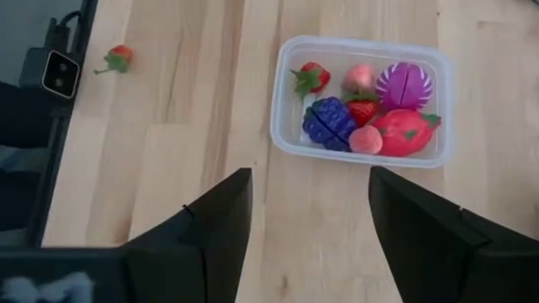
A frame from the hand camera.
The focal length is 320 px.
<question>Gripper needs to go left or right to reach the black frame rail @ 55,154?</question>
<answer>left</answer>
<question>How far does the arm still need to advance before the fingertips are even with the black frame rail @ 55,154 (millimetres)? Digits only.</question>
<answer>228</answer>
